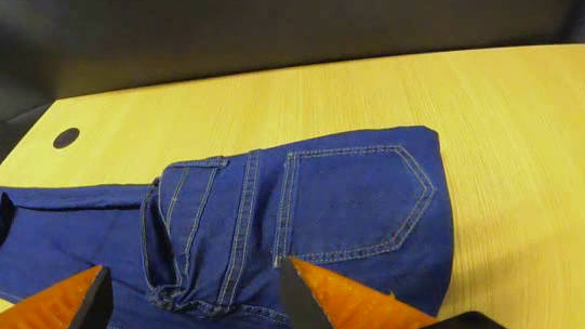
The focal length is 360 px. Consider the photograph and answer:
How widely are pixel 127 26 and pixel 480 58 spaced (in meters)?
0.560

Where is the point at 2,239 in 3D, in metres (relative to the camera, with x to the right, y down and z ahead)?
(-0.368, 0.132, 0.333)

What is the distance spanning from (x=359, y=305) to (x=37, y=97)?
0.719 metres

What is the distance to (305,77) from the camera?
506 mm

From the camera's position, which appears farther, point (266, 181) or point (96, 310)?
point (266, 181)

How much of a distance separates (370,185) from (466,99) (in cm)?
24.3

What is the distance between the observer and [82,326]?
0.090 meters

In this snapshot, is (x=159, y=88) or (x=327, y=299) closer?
(x=327, y=299)

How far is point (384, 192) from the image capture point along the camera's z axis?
0.276 metres

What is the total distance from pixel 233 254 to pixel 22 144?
0.535 m

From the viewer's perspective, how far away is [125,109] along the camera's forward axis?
20.62 inches

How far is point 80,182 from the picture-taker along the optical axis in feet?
1.346

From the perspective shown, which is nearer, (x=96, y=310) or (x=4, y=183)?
(x=96, y=310)

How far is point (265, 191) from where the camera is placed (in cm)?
29.5

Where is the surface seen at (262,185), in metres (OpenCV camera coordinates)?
(-0.025, 0.021, 0.298)

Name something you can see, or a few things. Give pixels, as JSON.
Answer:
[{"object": "wooden worktop", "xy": [558, 179]}]

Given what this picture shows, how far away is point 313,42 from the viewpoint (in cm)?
48.4

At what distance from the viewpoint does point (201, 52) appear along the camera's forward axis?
19.61 inches
